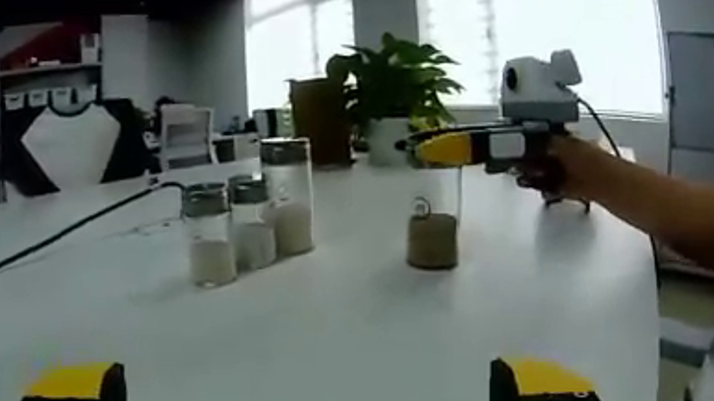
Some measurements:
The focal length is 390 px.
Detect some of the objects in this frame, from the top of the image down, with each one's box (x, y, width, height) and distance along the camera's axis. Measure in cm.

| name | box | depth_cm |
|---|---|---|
| green potted plant | [326, 33, 136, 134] | 101.6 |
| white storage bin | [80, 33, 20, 32] | 436.2 |
| white storage bin | [50, 87, 26, 24] | 418.8 |
| glass jar | [260, 137, 55, 119] | 40.3 |
| glass jar | [406, 163, 56, 106] | 34.6 |
| glass jar | [228, 175, 48, 96] | 37.9 |
| glass jar | [182, 182, 55, 106] | 34.2 |

